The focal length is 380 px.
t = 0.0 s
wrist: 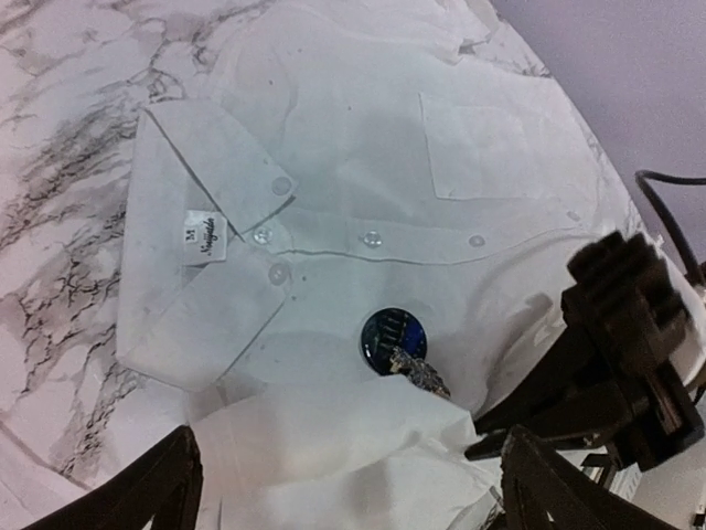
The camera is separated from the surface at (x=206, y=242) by 20.3 centimeters.
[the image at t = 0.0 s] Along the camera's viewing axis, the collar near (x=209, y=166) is 21.6 centimeters out.
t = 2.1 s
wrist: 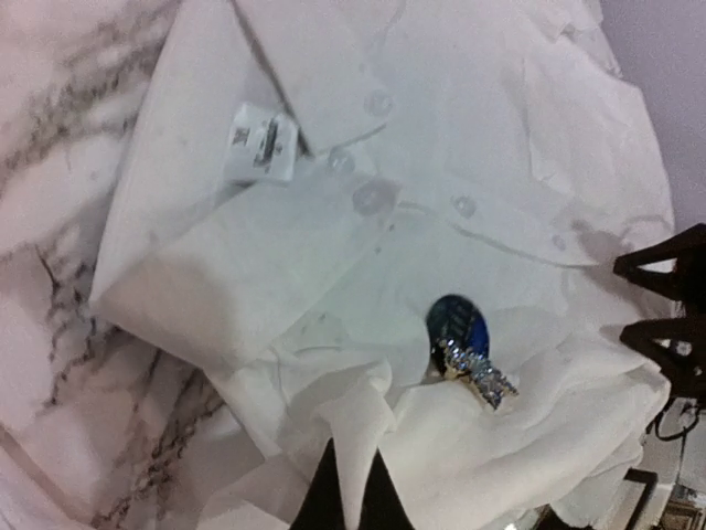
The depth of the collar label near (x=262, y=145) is 14.1 centimeters.
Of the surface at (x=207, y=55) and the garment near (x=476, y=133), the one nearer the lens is the surface at (x=207, y=55).
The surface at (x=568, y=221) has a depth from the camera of 24.5 centimeters.
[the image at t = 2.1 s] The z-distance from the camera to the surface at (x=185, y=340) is 11.9 centimeters.
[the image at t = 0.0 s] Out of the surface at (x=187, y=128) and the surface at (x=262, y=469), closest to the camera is the surface at (x=262, y=469).
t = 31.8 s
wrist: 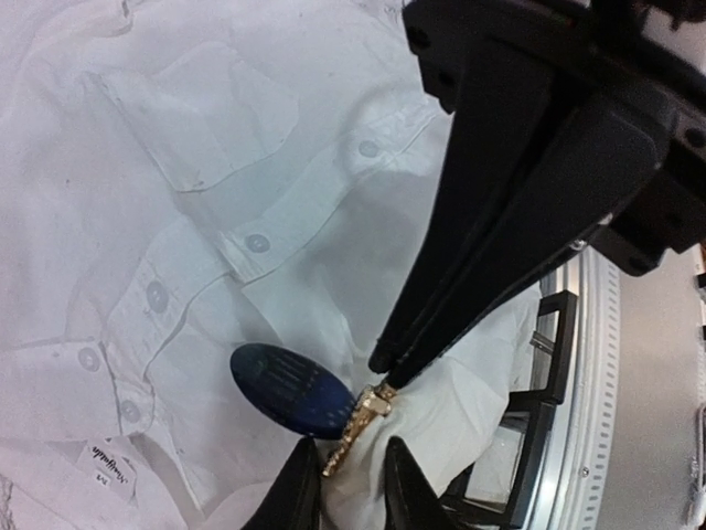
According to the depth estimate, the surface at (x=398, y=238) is 20.9 centimeters from the camera.
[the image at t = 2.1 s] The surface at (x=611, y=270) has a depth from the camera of 24.7 centimeters.
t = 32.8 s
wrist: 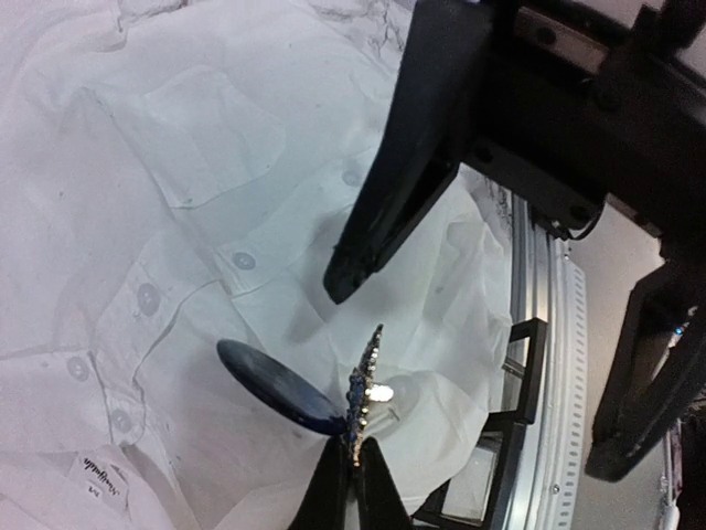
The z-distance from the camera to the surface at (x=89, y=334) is 15.9 centimeters.
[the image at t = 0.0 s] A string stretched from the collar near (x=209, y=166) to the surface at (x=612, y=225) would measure 48.5 centimeters.
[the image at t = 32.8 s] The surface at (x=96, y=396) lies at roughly 14.9 centimeters from the camera.
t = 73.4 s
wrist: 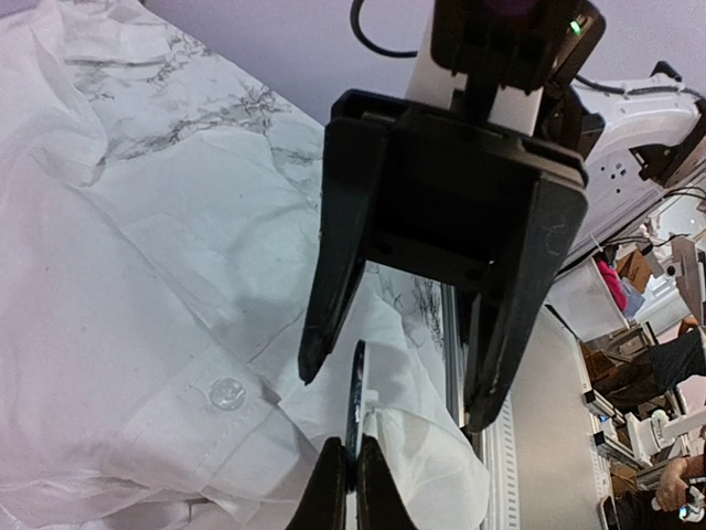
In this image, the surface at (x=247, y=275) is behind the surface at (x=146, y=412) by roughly 13.3 centimeters.
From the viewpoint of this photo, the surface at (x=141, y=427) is 15.4 centimeters away.
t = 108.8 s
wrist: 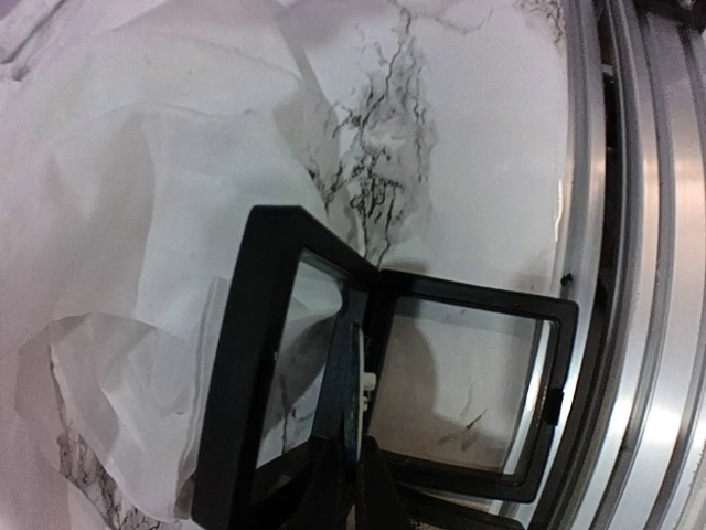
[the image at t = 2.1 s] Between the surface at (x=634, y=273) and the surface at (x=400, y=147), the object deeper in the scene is the surface at (x=634, y=273).
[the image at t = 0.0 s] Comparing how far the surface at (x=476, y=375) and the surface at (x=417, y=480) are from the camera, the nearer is the surface at (x=417, y=480).
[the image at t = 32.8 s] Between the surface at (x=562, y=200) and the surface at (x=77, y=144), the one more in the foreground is the surface at (x=562, y=200).
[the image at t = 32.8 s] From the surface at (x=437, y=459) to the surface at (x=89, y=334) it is 19.1 centimeters.
